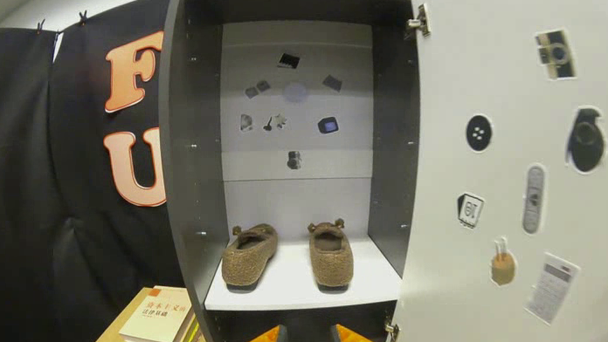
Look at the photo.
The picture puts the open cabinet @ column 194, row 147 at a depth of 43.9cm.
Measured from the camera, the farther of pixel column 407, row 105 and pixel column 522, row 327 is pixel column 407, row 105.
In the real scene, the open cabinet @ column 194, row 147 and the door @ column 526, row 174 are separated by 44.0cm, point to point.
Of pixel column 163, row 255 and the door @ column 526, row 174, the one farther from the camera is pixel column 163, row 255.
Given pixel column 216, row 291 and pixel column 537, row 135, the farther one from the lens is pixel column 216, row 291.
